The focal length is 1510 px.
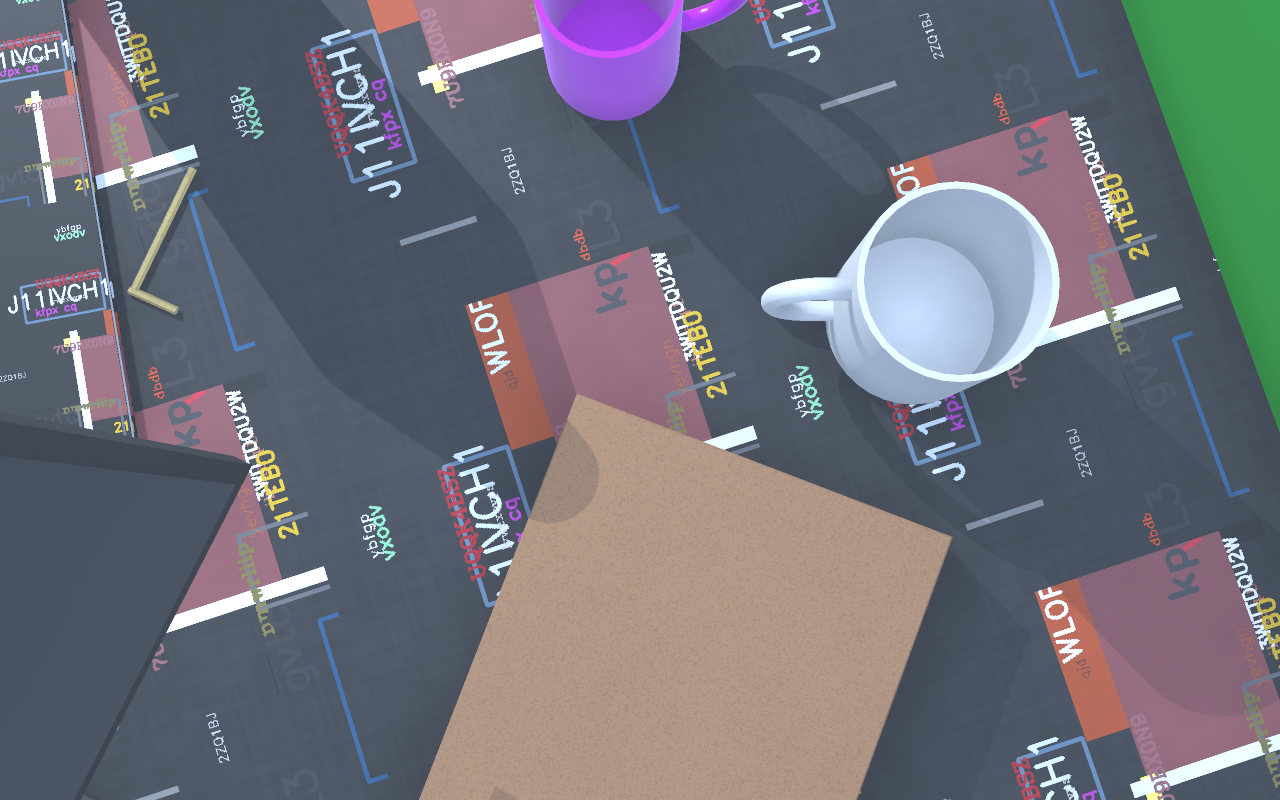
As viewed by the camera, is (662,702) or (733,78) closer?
(662,702)

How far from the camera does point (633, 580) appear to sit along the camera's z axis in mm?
707

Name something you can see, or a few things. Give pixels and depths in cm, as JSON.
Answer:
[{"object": "hex key", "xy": [155, 247], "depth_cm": 75.5}]

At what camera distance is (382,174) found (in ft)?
2.499

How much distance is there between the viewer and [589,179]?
29.97 inches

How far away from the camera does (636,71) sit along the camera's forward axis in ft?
2.265

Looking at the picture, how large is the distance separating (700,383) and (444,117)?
0.187 meters

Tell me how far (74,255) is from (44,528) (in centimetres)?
35.4

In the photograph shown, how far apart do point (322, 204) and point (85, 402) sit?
0.496 ft

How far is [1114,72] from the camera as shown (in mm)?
766

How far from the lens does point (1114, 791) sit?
734mm

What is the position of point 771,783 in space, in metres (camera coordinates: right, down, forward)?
(0.061, 0.177, 0.699)

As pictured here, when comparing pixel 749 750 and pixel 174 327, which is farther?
pixel 174 327

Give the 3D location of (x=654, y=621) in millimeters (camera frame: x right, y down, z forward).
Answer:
(7, 103, 705)

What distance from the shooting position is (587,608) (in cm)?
70.6

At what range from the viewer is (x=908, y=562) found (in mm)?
708

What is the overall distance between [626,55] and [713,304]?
0.476ft
